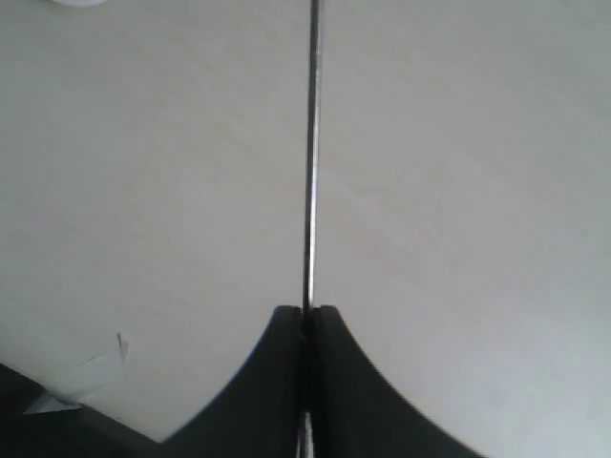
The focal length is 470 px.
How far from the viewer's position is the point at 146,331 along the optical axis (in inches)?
10.73

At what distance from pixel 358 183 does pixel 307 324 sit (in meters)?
0.211

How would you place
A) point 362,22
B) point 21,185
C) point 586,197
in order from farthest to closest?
1. point 586,197
2. point 362,22
3. point 21,185

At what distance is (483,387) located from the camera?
321 millimetres

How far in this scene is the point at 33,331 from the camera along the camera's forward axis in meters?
0.260

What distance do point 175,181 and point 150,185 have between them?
0.047ft

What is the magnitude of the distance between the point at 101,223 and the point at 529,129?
29.4 cm

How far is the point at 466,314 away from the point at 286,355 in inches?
10.25

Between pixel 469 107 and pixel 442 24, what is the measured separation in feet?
0.199

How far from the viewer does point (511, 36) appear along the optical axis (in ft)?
1.125

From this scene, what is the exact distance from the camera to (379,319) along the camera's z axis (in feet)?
1.005

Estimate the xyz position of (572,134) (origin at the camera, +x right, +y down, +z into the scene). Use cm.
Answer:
(19.8, -5.7, 35.0)

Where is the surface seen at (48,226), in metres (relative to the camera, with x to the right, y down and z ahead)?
(-0.143, 0.008, 0.265)

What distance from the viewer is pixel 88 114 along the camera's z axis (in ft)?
0.896

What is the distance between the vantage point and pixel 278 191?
0.296 m

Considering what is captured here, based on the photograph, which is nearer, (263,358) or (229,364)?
(263,358)

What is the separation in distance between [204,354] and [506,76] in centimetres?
27.9

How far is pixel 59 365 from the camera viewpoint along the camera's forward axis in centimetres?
26.2

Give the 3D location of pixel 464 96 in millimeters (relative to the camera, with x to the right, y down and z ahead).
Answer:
(112, -80, 331)

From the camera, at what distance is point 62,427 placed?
258 millimetres

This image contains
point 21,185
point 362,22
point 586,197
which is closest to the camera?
point 21,185

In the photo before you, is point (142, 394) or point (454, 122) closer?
point (142, 394)

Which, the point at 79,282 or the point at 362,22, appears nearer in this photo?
the point at 79,282
